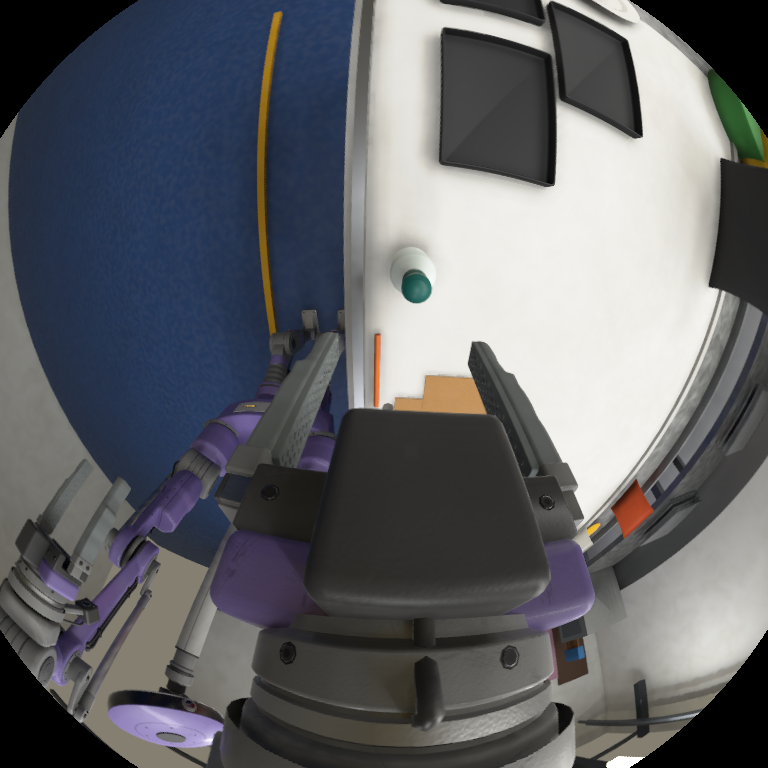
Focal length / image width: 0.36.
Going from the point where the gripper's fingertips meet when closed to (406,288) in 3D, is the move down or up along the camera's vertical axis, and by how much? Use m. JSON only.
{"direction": "up", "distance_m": 0.081}

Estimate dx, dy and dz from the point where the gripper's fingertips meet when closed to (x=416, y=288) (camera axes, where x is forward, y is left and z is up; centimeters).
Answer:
(11.3, -2.2, 8.0)

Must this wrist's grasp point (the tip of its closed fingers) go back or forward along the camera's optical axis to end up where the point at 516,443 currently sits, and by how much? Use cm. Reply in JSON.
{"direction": "back", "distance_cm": 7.6}

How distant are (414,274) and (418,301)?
0.100 feet

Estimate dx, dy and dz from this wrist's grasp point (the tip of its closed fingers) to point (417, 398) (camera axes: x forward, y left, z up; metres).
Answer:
(0.424, -0.060, -0.053)

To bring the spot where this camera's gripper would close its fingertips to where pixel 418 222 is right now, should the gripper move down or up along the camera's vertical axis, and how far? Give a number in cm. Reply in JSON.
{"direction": "up", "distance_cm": 24.6}

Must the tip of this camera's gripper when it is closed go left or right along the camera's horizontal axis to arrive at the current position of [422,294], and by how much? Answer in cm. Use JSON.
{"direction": "right", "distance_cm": 2.9}

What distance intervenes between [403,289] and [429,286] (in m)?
0.03

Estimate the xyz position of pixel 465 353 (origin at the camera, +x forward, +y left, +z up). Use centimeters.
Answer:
(52.9, -16.2, 6.1)

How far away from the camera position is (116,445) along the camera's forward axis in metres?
2.46

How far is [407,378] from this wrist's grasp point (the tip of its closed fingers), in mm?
404

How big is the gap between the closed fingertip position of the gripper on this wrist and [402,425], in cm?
12.3

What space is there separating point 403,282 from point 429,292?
0.03m

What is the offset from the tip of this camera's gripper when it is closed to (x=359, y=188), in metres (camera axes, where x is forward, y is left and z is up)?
(0.184, 0.051, 0.281)

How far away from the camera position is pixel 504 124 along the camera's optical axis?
279 mm

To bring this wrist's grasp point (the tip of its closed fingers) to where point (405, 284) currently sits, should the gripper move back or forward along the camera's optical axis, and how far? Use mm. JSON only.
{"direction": "forward", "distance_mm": 117}

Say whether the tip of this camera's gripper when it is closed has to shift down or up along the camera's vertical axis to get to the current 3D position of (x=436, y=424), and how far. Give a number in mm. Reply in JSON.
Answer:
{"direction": "down", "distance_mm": 29}

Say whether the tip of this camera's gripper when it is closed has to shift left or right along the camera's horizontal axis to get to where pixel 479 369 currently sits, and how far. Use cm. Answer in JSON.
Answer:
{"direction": "right", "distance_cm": 3.9}

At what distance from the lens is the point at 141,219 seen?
1.05 m

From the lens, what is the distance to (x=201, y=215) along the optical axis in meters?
1.10
